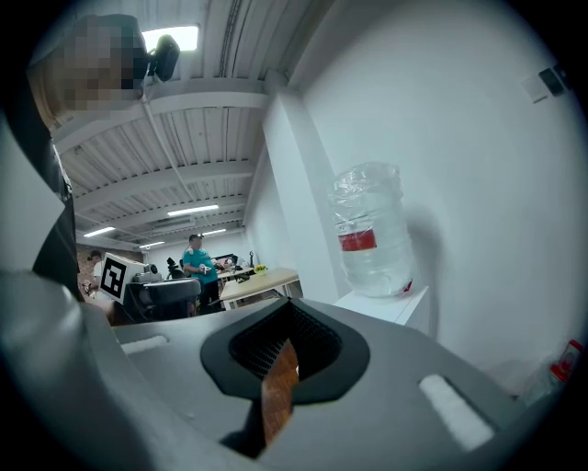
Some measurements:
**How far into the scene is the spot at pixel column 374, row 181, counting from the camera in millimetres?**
Roughly 353 mm.

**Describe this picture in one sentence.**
A fisheye view from a gripper camera shows a white-walled workshop with a large clear water jug on a white surface, and people and tables in the background.

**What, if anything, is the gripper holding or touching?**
Nothing that can be clearly seen

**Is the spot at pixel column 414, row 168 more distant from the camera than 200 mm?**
Yes.

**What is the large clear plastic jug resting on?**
A white surface

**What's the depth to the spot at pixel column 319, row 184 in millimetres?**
Roughly 862 mm.

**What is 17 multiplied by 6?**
102

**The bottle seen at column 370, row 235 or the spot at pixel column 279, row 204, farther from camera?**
The spot at pixel column 279, row 204.

